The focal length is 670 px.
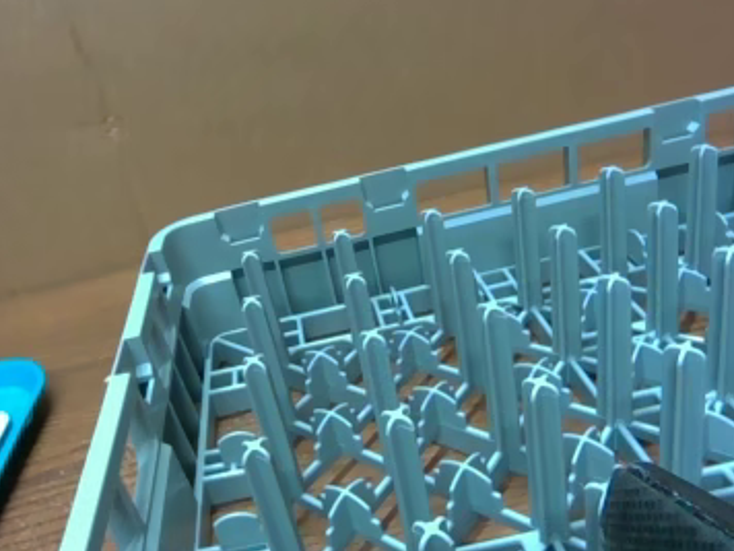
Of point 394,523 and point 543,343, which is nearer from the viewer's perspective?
point 394,523

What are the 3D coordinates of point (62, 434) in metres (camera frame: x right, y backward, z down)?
(-0.196, -0.415, 0.103)

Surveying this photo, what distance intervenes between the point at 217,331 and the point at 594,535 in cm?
26.1

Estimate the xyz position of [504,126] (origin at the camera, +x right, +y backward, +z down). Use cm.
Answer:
(12.1, -61.5, -13.4)

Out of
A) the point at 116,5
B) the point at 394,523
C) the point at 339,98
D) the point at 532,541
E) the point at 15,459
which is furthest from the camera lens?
the point at 339,98

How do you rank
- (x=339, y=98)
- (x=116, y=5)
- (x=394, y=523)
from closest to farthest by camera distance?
(x=394, y=523)
(x=116, y=5)
(x=339, y=98)

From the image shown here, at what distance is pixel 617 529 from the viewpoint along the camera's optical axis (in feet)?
0.324

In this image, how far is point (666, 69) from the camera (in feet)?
2.001

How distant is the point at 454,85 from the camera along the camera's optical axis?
0.589 metres

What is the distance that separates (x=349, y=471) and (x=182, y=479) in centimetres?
8.4

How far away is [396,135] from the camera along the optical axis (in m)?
0.603

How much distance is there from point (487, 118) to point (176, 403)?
1.293 ft

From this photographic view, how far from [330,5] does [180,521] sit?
1.378 ft

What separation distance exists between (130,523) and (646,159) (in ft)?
1.202

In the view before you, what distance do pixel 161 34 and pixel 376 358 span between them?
0.356m

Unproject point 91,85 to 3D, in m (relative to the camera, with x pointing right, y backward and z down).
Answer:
(-0.235, -0.543, -0.162)

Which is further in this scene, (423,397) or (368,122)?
(368,122)

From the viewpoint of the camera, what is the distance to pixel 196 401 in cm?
38.2

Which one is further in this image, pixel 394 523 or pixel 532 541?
pixel 394 523

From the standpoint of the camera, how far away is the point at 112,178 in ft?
1.917

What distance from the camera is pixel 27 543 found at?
0.339 metres

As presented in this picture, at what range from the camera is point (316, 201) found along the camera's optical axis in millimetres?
425

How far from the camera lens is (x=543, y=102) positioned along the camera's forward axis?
60.8 cm
